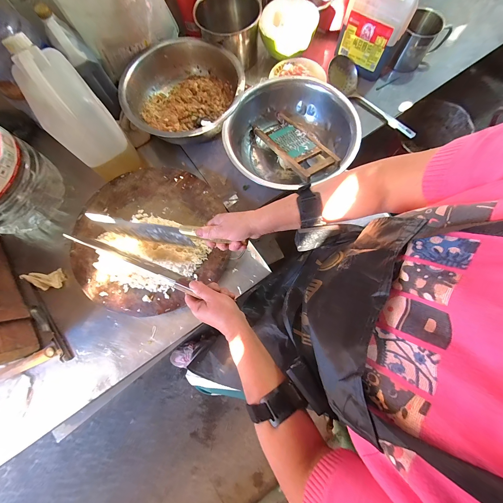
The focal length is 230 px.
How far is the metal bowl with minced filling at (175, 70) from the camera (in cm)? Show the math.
Endpoints: (118, 90), (244, 90)
Real size ≈ 37.0 cm
Size in pixels = 244 − 118 = 126 px
Depth = focal length × real size / size in pixels = 230 × 37.0 / 126 = 67.5 cm
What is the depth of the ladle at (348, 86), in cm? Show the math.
Endpoints: (332, 59), (412, 139)
Real size ≈ 34.0 cm
Size in pixels = √((412 − 332)² + (139 − 59)²) = 113 px
Depth = focal length × real size / size in pixels = 230 × 34.0 / 113 = 69.2 cm
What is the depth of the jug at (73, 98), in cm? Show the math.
Endpoints: (8, 36), (121, 175)
Real size ≈ 42.0 cm
Size in pixels = √((121 − 8)² + (175 − 36)²) = 179 px
Depth = focal length × real size / size in pixels = 230 × 42.0 / 179 = 54.0 cm
